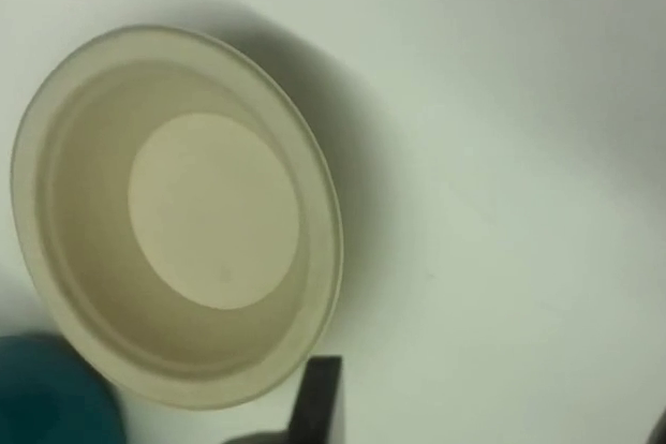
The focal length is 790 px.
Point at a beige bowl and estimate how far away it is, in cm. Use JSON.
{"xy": [212, 209], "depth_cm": 35.4}
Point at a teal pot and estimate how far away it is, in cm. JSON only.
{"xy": [18, 434], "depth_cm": 34.7}
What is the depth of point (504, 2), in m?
0.288
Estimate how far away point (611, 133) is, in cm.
28.7
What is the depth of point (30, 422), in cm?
35.5
